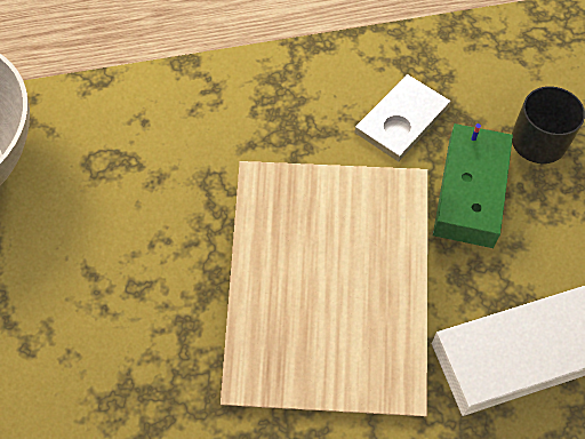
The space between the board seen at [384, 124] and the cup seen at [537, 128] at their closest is 5.9cm.
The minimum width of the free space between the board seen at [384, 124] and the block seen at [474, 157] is 2.0cm.
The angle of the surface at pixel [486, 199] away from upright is 89 deg.
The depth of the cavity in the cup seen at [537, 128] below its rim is 3.5cm.
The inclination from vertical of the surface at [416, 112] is 90 deg.
